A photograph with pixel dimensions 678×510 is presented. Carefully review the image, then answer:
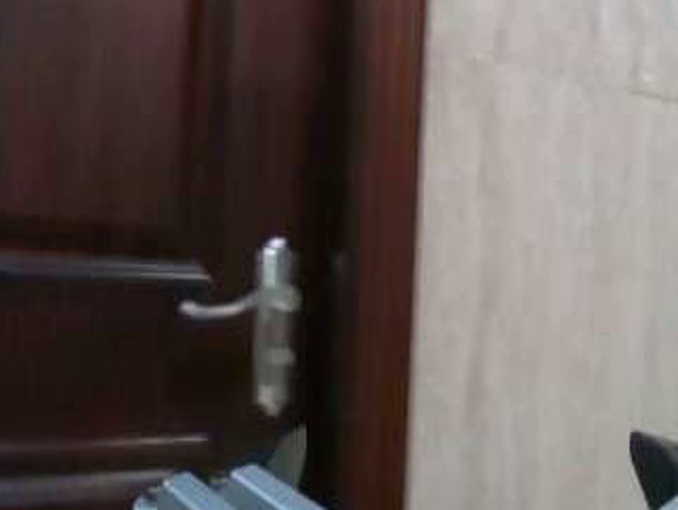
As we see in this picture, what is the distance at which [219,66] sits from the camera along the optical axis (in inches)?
29.54

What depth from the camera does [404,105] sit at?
0.695 m

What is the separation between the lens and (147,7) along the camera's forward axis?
732mm

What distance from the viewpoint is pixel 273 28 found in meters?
0.765

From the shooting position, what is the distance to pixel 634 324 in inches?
31.10

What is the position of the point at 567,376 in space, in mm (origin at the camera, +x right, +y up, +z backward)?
(265, -105, -762)

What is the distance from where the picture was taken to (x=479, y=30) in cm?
74.2

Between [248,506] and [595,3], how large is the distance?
76.5 cm

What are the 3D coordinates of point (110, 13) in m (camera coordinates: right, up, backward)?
(-0.228, 0.184, -0.723)

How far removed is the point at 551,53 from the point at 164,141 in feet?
1.427

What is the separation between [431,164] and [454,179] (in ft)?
0.095

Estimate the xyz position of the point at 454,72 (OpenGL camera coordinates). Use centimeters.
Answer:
(12.8, 15.0, -73.1)

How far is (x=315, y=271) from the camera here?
0.769 metres

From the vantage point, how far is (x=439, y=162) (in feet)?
2.377

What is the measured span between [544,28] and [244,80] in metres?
0.344

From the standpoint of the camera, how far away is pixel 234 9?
0.754 meters

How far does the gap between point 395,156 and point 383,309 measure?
0.117 m

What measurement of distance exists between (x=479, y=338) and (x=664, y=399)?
0.264 metres
